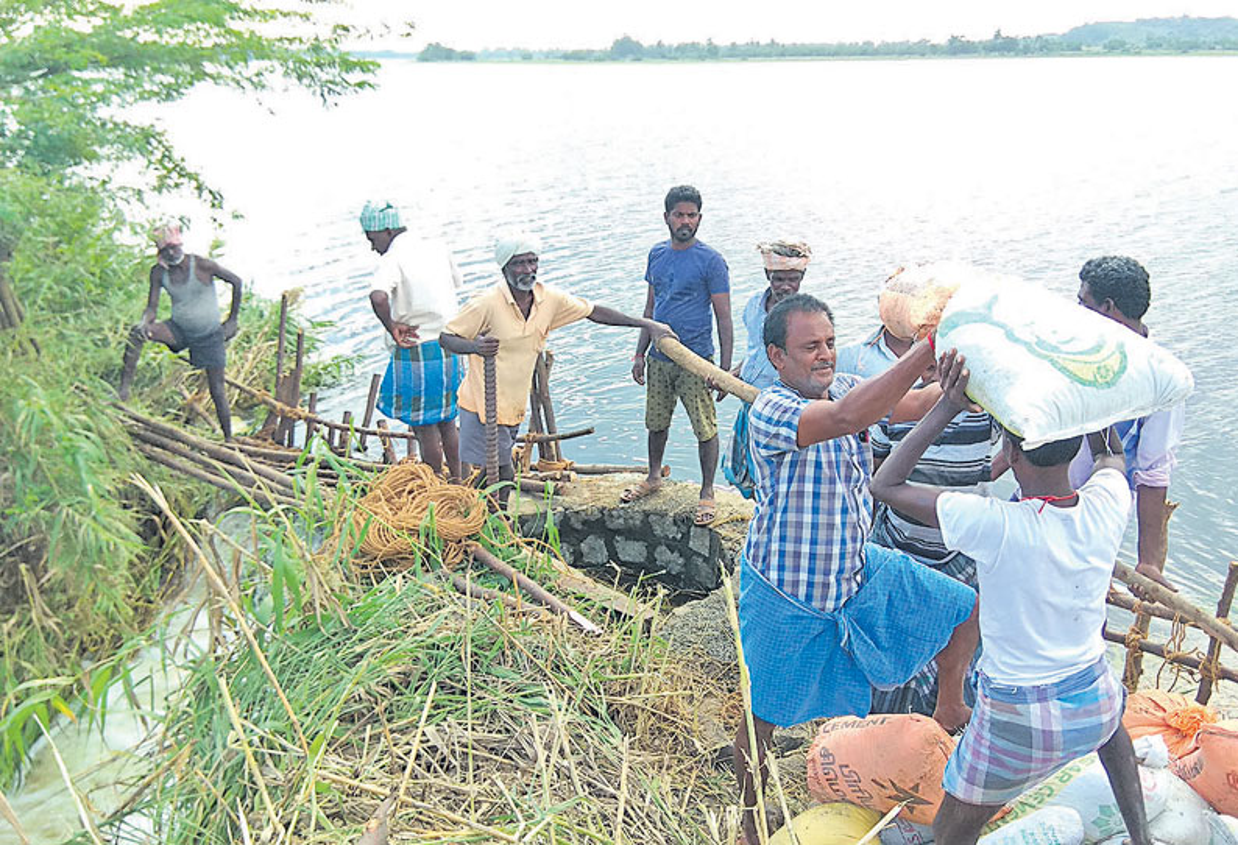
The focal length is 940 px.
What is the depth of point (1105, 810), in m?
2.652
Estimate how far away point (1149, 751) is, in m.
2.715
